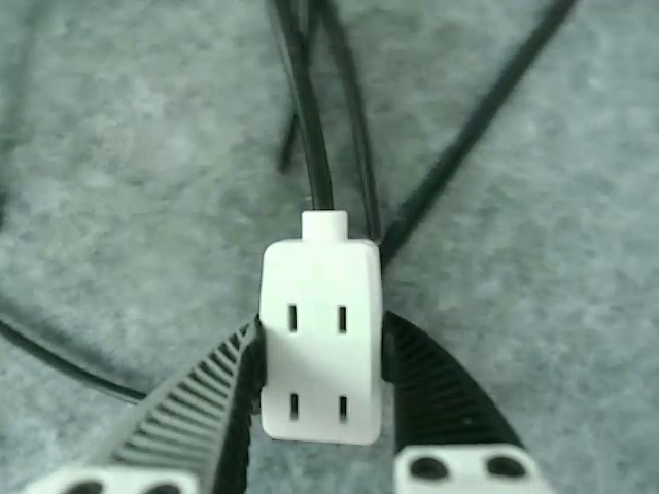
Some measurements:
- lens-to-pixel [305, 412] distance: 0.102 meters.
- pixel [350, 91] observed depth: 0.102 meters.
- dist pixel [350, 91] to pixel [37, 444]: 0.114 meters.
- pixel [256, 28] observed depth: 0.097 meters.
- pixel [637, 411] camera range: 0.124 meters.
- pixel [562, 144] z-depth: 0.108 meters.
